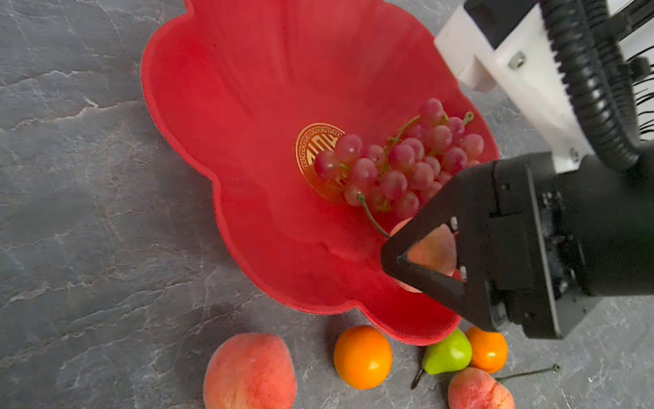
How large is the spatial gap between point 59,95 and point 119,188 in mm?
53

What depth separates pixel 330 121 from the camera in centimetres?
31.2

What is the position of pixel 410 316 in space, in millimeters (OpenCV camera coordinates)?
(48, 60, 226)

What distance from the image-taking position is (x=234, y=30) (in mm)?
260

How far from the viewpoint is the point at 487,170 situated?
164 mm

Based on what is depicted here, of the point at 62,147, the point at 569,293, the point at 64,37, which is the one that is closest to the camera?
the point at 569,293

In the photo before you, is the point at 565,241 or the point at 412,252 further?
the point at 412,252

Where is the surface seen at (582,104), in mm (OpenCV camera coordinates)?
(78, -28, 122)

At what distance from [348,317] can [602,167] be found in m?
0.159

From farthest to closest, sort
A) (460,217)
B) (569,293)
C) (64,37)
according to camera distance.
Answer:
(64,37)
(460,217)
(569,293)

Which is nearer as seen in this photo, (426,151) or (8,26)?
(8,26)

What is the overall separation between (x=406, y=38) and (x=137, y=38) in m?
0.194

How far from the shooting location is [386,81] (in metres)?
0.342

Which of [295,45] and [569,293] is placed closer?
[569,293]

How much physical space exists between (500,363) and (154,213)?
0.237 m

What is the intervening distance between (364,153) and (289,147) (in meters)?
0.051

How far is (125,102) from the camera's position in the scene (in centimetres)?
23.8

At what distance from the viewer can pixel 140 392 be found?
0.184 m

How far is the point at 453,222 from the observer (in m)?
0.228

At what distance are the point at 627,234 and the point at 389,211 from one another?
155mm

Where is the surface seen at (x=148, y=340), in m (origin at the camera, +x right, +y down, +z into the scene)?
(-0.082, 0.060, 0.194)

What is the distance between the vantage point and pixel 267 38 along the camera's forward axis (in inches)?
11.28

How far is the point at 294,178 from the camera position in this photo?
0.274 metres
